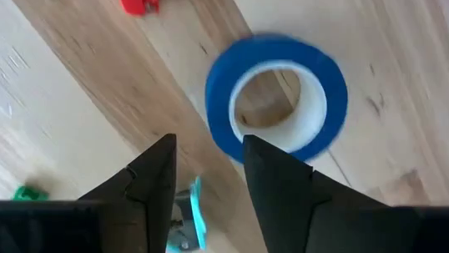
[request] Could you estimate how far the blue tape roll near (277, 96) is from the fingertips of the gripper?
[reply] 0.054 m
